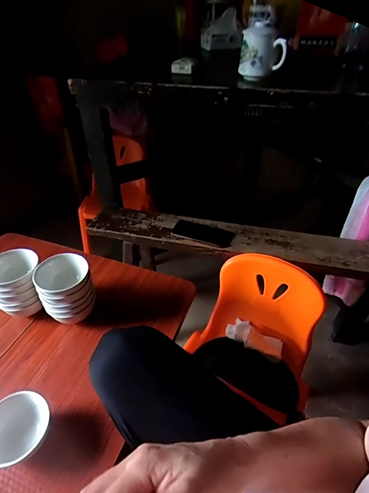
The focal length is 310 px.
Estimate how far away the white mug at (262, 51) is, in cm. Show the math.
Opposite edges: (258, 22), (258, 80)
True size ~ 13.0 cm
Apparent size = 80 - 22 = 58 px
Distance from the camera = focal length * true size / apparent size = 310 * 13.0 / 58 = 69.5 cm
